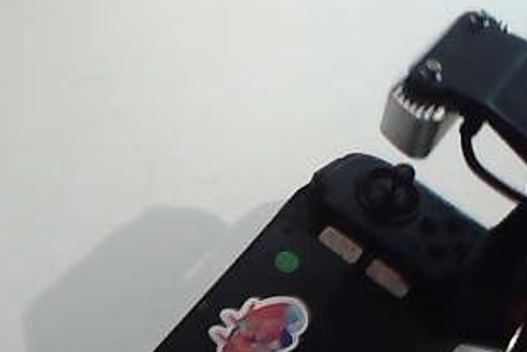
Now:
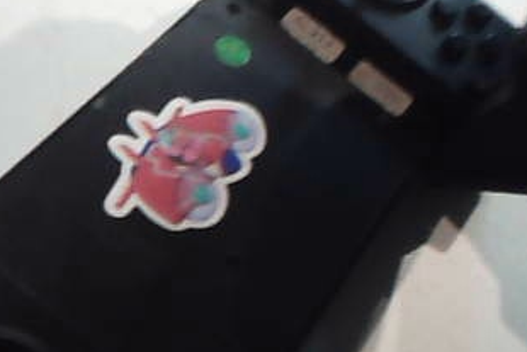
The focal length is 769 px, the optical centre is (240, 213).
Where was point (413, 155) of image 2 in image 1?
[408, 326]
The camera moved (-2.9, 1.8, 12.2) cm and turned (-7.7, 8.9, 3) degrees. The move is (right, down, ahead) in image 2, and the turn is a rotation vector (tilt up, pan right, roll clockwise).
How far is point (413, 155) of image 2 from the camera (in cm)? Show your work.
Match in image 1: (408, 326)
Lens distortion: small
Corrected for the turn = (408, 326) rotated by (7.7, -8.9, -3) degrees = (288, 215)
Disparity in x = 288 - 413 = -125 px
Pixels from centre = 288 - 240 = 48 px
Depth = (focal length * move right - pixels from centre * move ahead) / disparity = (769 * (-2.9) - 48 * 12.2) / (-125) = (-2230.1 - 585.6) / (-125) = -2815.7 / (-125) = 22.5 cm
